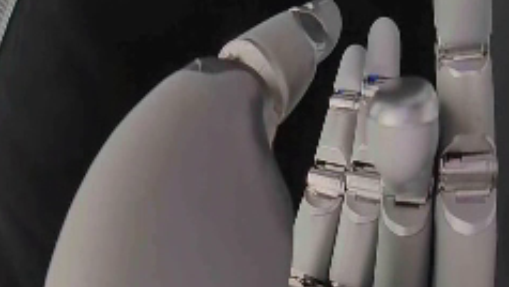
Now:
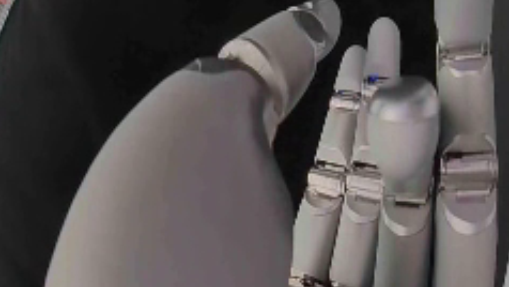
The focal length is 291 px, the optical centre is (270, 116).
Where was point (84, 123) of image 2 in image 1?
[99, 97]
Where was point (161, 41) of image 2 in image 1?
[173, 12]
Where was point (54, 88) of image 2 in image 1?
[67, 66]
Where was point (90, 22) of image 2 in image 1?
out of view
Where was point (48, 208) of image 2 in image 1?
[65, 184]
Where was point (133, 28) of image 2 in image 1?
[145, 1]
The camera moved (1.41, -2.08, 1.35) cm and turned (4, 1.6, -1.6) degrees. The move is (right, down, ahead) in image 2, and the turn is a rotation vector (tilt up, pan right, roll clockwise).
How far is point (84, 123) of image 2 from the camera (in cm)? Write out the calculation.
Match in image 1: (99, 97)
Lens distortion: too large to triangulate
Estimated depth ≈ 71.2 cm
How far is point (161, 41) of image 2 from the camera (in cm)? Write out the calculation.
Match in image 1: (173, 12)
Lens distortion: too large to triangulate
Estimated depth ≈ 71.9 cm
